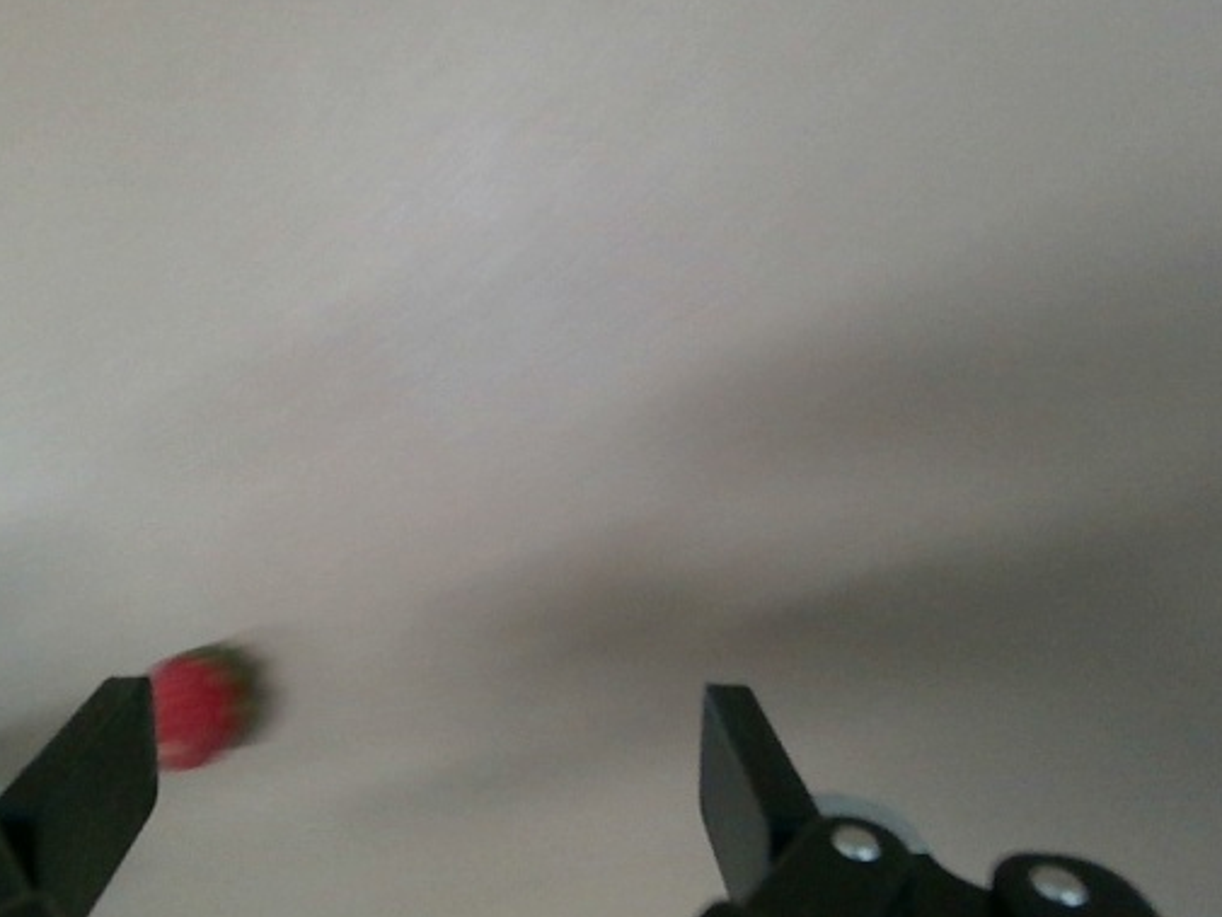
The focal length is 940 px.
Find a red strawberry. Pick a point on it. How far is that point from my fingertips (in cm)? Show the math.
Where the fingertips would meet: pixel (435, 702), depth: about 16.4 cm
Red strawberry: pixel (209, 690), depth: about 27.2 cm
Ahead = object depth - fingertip depth = 27.2 - 16.4 = 10.8 cm
Right of the fingertips: about -7.3 cm
Down from the fingertips: about 3.6 cm
Distance = sqrt(ahead^2 + right^2 + down^2) = sqrt(10.8^2 + (-7.3)^2 + 3.6^2) = 13.5 cm
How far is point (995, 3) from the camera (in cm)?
20.8
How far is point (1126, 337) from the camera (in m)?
0.208
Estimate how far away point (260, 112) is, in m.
0.258
